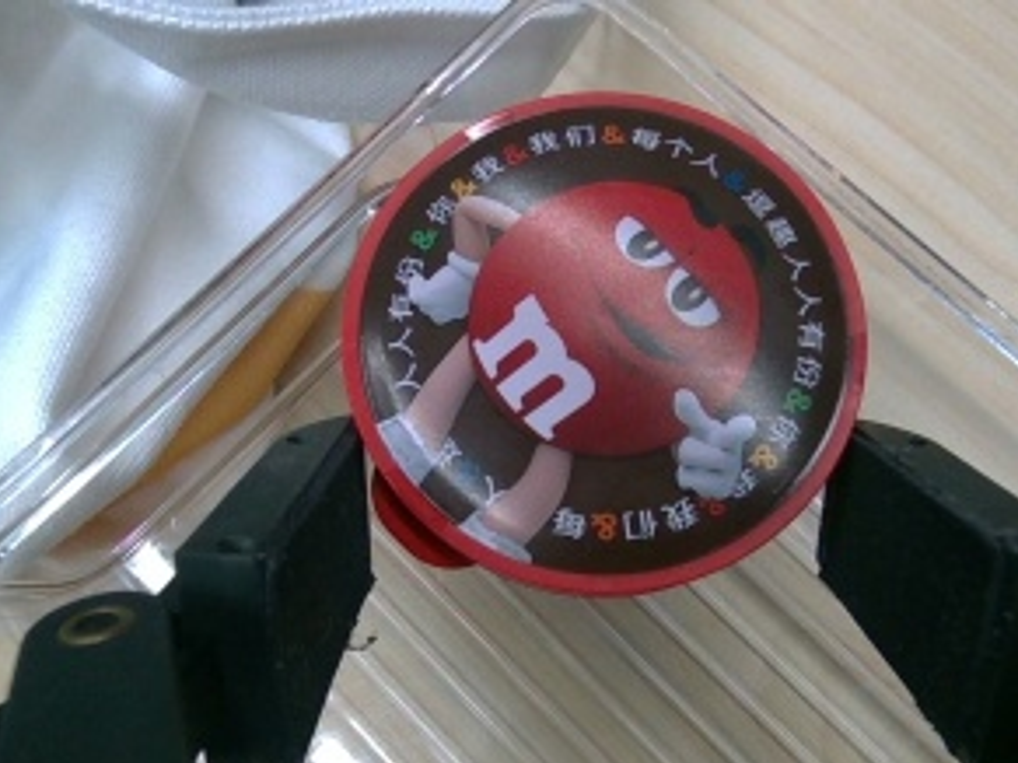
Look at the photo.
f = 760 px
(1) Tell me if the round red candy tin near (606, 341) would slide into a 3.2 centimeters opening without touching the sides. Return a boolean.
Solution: False
